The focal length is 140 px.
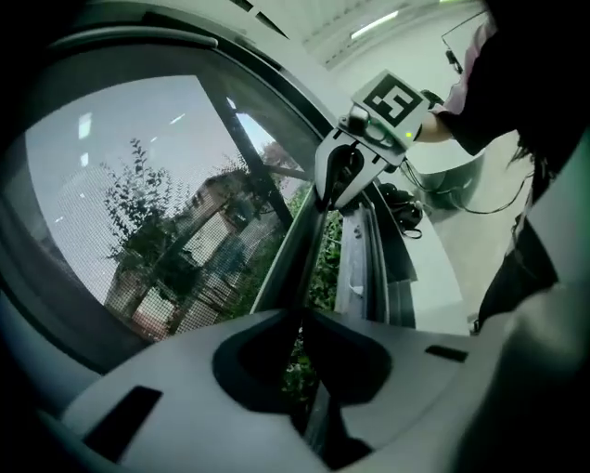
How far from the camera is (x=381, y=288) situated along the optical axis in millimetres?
245

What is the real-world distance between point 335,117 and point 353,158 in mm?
1114

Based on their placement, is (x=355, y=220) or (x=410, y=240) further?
(x=410, y=240)

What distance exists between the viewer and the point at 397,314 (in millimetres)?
640

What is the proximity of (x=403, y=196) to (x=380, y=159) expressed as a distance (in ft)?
3.499

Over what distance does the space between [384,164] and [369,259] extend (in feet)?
0.703

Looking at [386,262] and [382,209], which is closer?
[382,209]

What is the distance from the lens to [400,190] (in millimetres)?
966

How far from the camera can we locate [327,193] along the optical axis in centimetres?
19.2

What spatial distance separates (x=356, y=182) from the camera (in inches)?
6.87

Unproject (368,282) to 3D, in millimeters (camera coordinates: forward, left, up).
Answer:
(258, -150, -95)

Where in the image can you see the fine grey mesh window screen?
(135, 241)

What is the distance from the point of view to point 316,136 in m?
0.366

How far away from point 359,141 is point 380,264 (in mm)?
252

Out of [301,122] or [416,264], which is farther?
[416,264]

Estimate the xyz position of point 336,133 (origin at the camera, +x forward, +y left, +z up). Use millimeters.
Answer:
(168, -58, 146)

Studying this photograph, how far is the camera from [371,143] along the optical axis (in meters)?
0.154

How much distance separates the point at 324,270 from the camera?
0.542 metres
